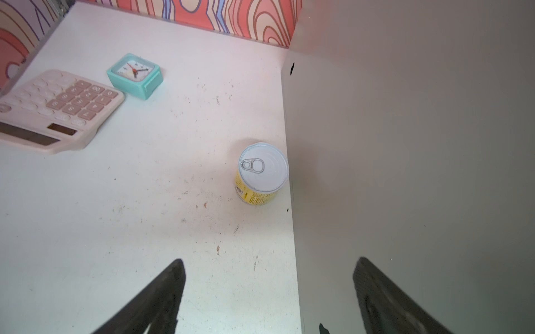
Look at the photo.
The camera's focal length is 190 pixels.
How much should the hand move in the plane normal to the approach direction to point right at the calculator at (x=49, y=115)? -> 306 millimeters to the left, 27 millimeters up.
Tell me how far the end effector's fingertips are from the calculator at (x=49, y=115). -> 370 millimeters.
